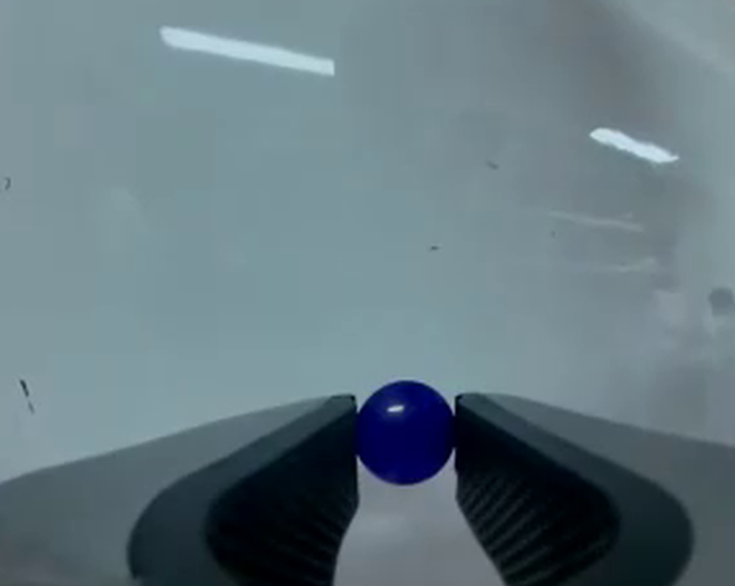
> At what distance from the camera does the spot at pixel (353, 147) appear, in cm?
approx. 20.3 cm
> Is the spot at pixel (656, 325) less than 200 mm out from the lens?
nope
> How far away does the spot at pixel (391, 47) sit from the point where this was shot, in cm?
approx. 20.5 cm
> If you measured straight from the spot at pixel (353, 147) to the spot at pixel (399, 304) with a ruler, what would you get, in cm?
approx. 9.1 cm
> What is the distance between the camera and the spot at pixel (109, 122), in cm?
approx. 16.5 cm
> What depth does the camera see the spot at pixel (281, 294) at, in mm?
approx. 197 mm
